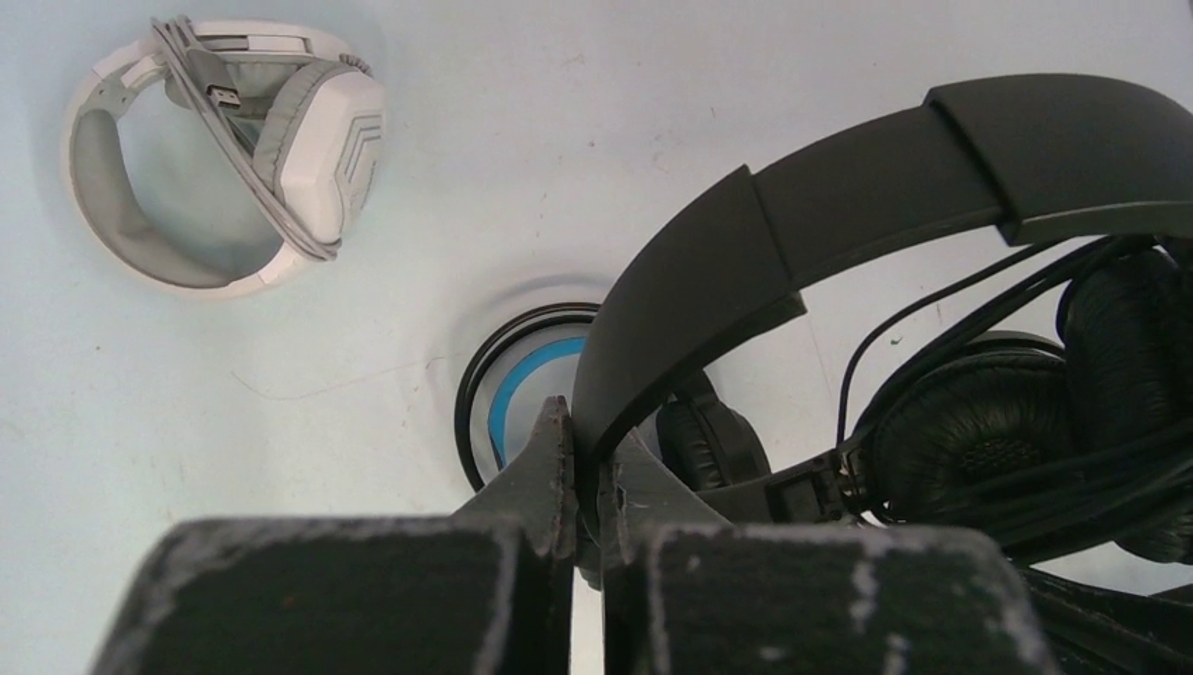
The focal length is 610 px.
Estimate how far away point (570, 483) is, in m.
0.10
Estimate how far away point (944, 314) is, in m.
0.50
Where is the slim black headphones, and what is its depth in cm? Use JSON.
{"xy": [1020, 439], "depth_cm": 19.2}
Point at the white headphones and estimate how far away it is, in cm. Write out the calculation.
Position in the image: (283, 94)
Endpoints: (66, 136), (371, 177)
Size in the image = √((371 − 66)² + (177 − 136)²) = 308 px
Physical size ≈ 19.1 cm
Distance from the camera = focal length × physical size ÷ size in the image = 610 × 19.1 ÷ 308 = 37.8 cm
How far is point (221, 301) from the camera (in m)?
0.44
